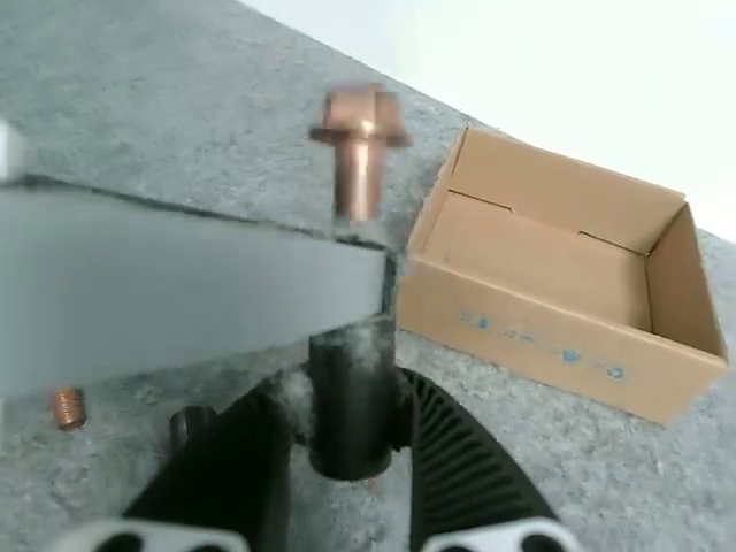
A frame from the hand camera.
- Need to know if the copper bolt at column 360, row 150 is further from the camera than the spot at pixel column 605, row 223. (yes/no)
- no
- In three-dimensional space, how far apart are the black sleeve at column 351, row 443 and the copper bolt at column 360, row 150?
- about 0.059 m
- What's the distance from my viewpoint to the black sleeve at column 351, row 443?
- about 0.106 m
- Need the closer of the spot at pixel column 541, row 78 and the spot at pixel column 35, row 124 to the camera.
- the spot at pixel column 35, row 124
- Quick one: depth of the spot at pixel column 87, row 55?
- about 0.449 m
- How far does the camera sit from the spot at pixel column 215, row 84?
- about 0.451 m
- How far back from the lens is the spot at pixel column 61, row 45?
- about 0.454 m
- I'd like the distance from the camera to the spot at pixel column 307, row 493.
- about 0.204 m
